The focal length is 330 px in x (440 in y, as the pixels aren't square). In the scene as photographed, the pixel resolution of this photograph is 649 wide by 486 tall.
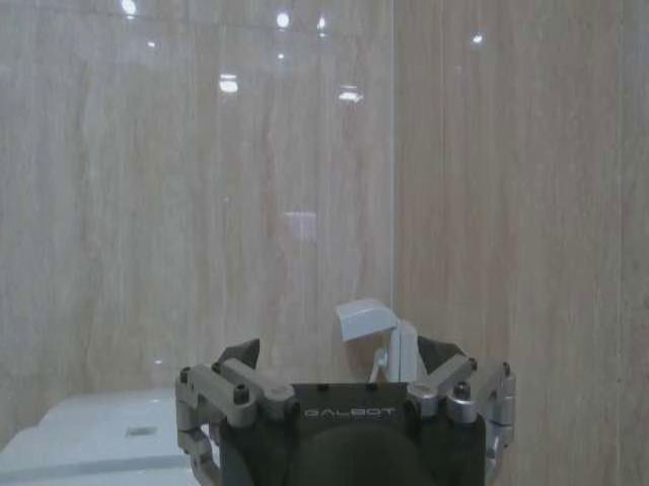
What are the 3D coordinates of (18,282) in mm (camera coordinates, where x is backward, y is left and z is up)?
(-656, 630, -56)

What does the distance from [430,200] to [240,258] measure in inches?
15.57

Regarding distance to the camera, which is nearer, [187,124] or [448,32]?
[448,32]

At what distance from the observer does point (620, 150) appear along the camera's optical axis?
248 mm

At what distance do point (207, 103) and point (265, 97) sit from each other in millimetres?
126

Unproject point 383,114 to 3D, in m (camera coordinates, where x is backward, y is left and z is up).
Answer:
(-0.754, -0.123, 0.226)

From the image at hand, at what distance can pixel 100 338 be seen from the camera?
26.16 inches

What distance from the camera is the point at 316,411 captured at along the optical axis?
125 mm

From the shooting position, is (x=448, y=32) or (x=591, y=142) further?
(x=448, y=32)

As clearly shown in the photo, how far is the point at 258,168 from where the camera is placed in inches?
28.28

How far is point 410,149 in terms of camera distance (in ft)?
2.166

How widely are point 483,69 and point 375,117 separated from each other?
1.128 ft

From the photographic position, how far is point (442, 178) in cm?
52.6

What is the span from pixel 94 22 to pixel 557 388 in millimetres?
943

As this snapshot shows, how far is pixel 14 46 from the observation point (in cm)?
68.9

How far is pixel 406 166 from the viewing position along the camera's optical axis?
681mm

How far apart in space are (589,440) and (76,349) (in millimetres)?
827

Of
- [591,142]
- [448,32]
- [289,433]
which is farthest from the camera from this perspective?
[448,32]

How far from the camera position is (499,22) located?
39.4 centimetres

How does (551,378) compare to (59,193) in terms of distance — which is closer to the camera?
(551,378)

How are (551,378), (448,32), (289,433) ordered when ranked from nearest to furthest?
1. (289,433)
2. (551,378)
3. (448,32)

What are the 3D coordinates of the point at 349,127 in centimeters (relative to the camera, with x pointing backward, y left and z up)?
(-74.4, -4.4, 20.3)

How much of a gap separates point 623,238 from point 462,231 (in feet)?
0.732
